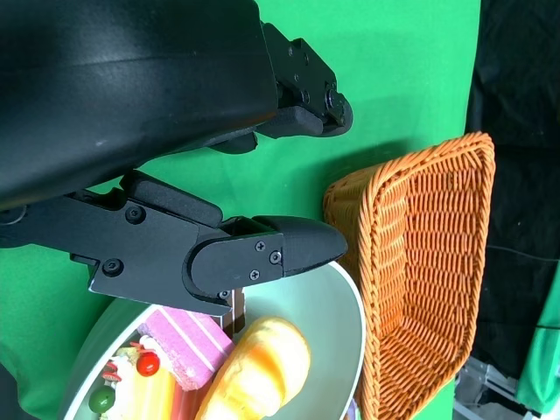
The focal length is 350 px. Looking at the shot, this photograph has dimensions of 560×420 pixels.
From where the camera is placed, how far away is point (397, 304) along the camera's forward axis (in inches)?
17.44

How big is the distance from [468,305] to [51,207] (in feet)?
1.421

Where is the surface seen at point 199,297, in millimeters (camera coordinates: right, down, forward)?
(-31, 31, 122)

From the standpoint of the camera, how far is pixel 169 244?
11.3cm

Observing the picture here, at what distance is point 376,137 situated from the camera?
1.191 feet

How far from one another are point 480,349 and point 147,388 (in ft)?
3.204

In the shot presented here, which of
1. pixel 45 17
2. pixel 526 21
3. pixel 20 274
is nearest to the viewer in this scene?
pixel 45 17

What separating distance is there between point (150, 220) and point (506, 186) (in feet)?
2.811

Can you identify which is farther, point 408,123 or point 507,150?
point 507,150

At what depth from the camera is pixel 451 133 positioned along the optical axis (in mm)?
449

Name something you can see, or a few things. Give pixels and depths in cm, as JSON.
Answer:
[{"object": "bowl", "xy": [354, 336], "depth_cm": 26.5}]

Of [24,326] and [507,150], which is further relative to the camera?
[507,150]

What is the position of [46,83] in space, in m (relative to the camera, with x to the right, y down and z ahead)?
(-0.044, -0.023, 0.063)

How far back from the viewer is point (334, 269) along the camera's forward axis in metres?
0.239

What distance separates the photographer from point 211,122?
0.085m

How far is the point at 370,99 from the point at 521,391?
0.922 meters

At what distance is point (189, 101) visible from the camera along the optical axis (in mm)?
79

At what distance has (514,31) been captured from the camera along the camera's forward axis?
67.6 centimetres
